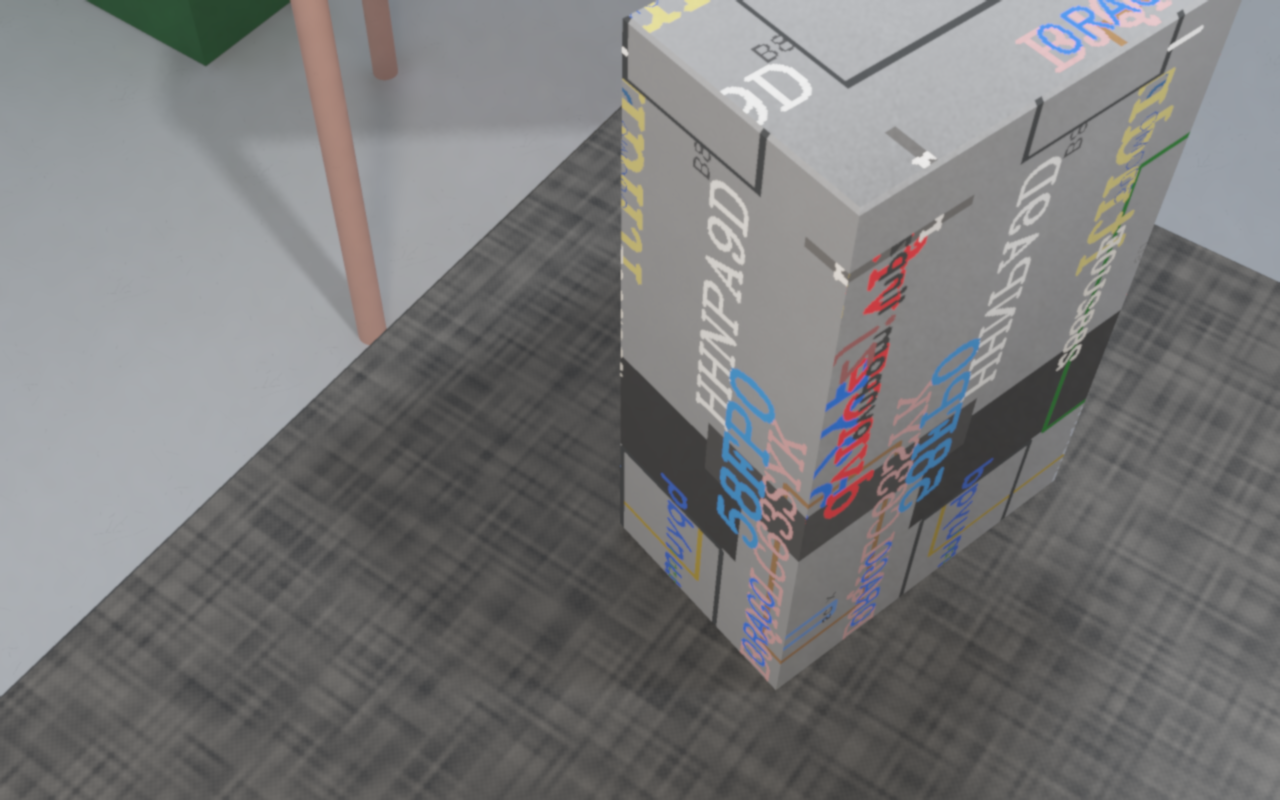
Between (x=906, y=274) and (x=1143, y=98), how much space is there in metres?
0.062

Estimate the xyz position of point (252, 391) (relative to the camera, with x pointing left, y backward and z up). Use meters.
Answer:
(0.368, -1.517, 0.008)

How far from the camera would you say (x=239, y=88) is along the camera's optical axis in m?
1.770

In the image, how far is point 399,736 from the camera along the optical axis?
1.275 feet

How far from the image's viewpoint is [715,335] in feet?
1.064

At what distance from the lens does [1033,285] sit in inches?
13.04

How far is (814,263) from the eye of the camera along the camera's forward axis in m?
0.280

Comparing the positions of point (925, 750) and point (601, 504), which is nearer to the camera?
point (925, 750)

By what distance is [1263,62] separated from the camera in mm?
1817

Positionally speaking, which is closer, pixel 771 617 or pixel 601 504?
pixel 771 617

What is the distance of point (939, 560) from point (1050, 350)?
0.245 feet

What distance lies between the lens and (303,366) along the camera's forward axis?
5.039 feet

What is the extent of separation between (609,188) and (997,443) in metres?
0.170

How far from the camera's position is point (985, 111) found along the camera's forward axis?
27.5 centimetres

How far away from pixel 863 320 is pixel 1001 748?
149 mm

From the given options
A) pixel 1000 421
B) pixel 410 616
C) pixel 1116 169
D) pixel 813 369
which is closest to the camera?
pixel 813 369

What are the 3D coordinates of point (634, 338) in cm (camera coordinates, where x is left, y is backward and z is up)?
(0.1, -35.7, 1.4)
